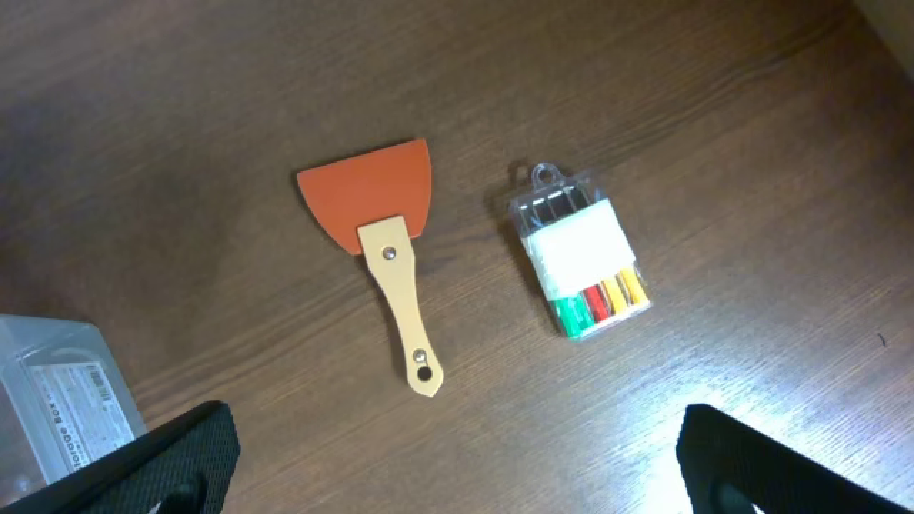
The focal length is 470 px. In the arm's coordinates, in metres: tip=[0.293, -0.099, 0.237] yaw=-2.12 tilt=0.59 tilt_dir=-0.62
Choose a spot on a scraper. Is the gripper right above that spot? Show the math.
Scraper: pixel (366, 193)
Going straight down, the gripper lands at: (437, 359)
Gap right in the image ~ -0.055 m
Gap up in the image ~ 0.120 m
Image right, in the arm's axes = (cos(yaw), sin(yaw)) = (cos(-2.12), sin(-2.12)) = (-0.522, -0.853)
Image up, in the arm's axes = (-sin(yaw), cos(yaw)) = (0.853, -0.522)
Move = gap right * image right + gap up * image up = -0.055 * (-0.522, -0.853) + 0.120 * (0.853, -0.522) = (0.131, -0.016) m
Goal = tip + move = (0.293, -0.099) + (0.131, -0.016) = (0.424, -0.115) m
Length of the move = sqrt(0.131**2 + (-0.016)**2) = 0.132 m
Lined up (within 0.02 m)? 0.132 >= 0.02, so no
